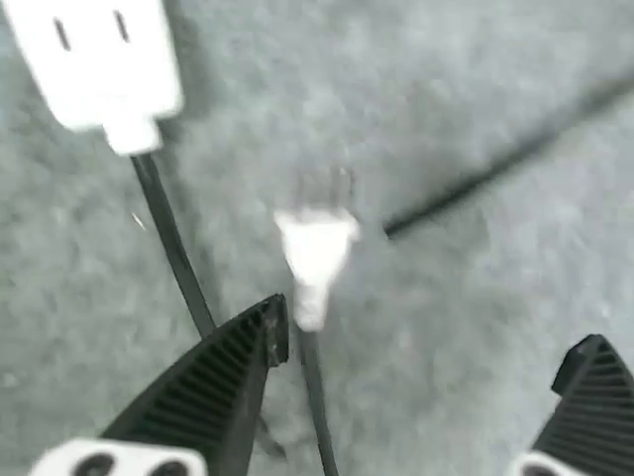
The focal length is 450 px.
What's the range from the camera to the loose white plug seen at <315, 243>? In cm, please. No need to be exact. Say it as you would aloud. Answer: fifteen centimetres
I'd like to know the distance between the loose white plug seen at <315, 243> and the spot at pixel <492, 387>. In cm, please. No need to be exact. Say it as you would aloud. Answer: twelve centimetres
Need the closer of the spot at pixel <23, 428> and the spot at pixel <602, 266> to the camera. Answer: the spot at pixel <23, 428>
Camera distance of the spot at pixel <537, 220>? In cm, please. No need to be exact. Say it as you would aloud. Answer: eighteen centimetres
